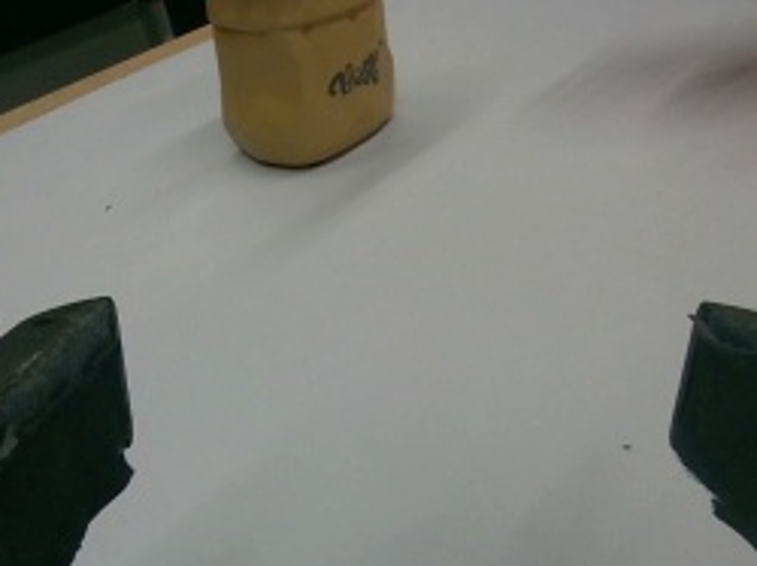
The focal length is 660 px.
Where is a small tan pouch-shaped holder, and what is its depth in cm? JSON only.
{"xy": [301, 46], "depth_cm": 26.7}
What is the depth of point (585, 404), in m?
0.180
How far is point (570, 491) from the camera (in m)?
0.160
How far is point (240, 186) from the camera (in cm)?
29.9
